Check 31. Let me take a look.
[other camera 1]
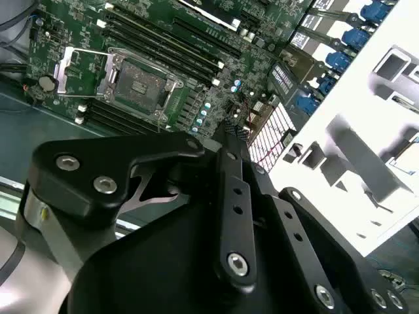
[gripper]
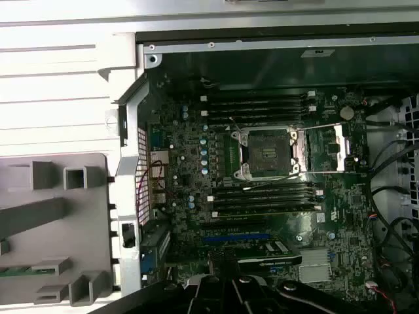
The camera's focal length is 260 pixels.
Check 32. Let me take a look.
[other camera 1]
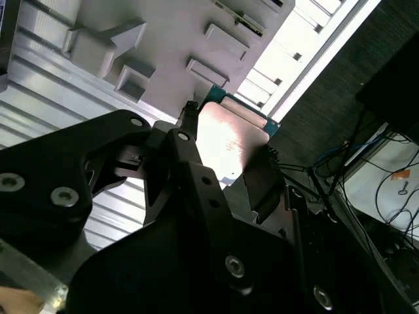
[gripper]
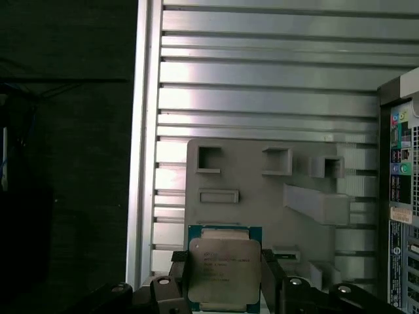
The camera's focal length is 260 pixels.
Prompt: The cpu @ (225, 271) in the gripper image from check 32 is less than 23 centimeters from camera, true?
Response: Yes.

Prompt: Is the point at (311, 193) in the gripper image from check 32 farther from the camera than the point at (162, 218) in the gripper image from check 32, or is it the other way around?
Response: It would be the point at (162, 218) in the gripper image from check 32.

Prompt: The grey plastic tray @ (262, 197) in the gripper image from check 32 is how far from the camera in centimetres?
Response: 37.4 centimeters, roughly.

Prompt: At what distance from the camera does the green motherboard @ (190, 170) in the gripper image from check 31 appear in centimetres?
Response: Close to 36.2 centimeters.

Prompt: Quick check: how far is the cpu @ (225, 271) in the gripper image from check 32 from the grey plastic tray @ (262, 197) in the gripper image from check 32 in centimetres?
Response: 23.4 centimeters or so.

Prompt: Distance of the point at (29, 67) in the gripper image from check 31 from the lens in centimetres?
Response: Estimated at 38.3 centimeters.

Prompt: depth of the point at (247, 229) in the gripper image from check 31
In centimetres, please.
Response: About 36.1 centimeters.

